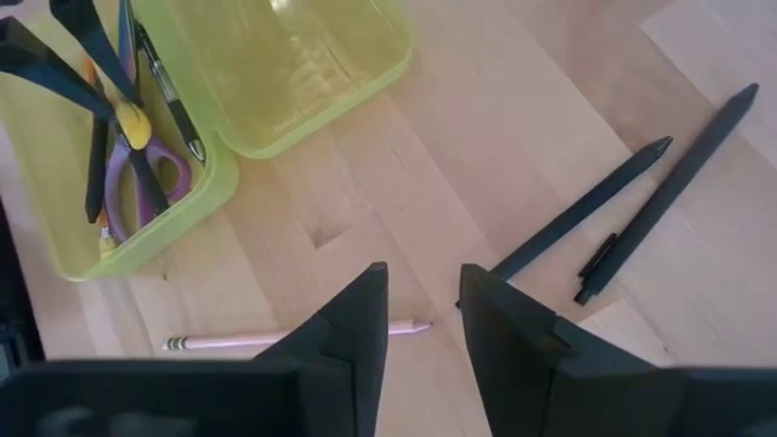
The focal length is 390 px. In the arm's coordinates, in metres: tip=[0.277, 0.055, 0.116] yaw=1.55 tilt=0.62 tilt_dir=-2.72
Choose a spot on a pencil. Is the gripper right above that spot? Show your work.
Pencil: pixel (406, 327)
Going straight down, the gripper lands at: (467, 290)
Offset right in the image ≈ -0.037 m
Offset up in the image ≈ -0.022 m
Image right, in the arm's axes = (cos(yaw), sin(yaw)) = (cos(1.55), sin(1.55)) = (0.021, 1.000)
Image up, in the arm's axes = (-sin(yaw), cos(yaw)) = (-1.000, 0.021)
Move = offset right × image right + offset up × image up = -0.037 × (0.021, 1.000) + (-0.022) × (-1.000, 0.021) = (0.021, -0.037) m
Goal = tip + move = (0.277, 0.055) + (0.021, -0.037) = (0.298, 0.018) m
Distance to move = √(0.021² + (-0.037)²) = 0.043 m
Lined up (within 0.02 m)? 0.043 ≥ 0.02, so no
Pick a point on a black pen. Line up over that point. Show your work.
Black pen: pixel (735, 109)
Going straight down, the gripper lands at: (467, 290)
Offset right in the image ≈ 0.141 m
Offset up in the image ≈ 0.092 m
Image right, in the arm's axes = (cos(yaw), sin(yaw)) = (cos(1.55), sin(1.55)) = (0.021, 1.000)
Image up, in the arm's axes = (-sin(yaw), cos(yaw)) = (-1.000, 0.021)
Move = offset right × image right + offset up × image up = 0.141 × (0.021, 1.000) + 0.092 × (-1.000, 0.021) = (-0.089, 0.143) m
Goal = tip + move = (0.277, 0.055) + (-0.089, 0.143) = (0.188, 0.198) m
Distance to move = √((-0.089)² + 0.143²) = 0.168 m
Lined up before moving (within 0.02 m)? 0.168 ≥ 0.02, so no
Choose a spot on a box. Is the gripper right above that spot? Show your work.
Box: pixel (276, 62)
Going straight down, the gripper lands at: (467, 290)
Offset right in the image ≈ -0.132 m
Offset up in the image ≈ 0.164 m
Image right, in the arm's axes = (cos(yaw), sin(yaw)) = (cos(1.55), sin(1.55)) = (0.021, 1.000)
Image up, in the arm's axes = (-sin(yaw), cos(yaw)) = (-1.000, 0.021)
Move = offset right × image right + offset up × image up = -0.132 × (0.021, 1.000) + 0.164 × (-1.000, 0.021) = (-0.167, -0.129) m
Goal = tip + move = (0.277, 0.055) + (-0.167, -0.129) = (0.110, -0.074) m
Distance to move = √((-0.167)² + (-0.129)²) = 0.211 m
Lined up (within 0.02 m)? 0.211 ≥ 0.02, so no
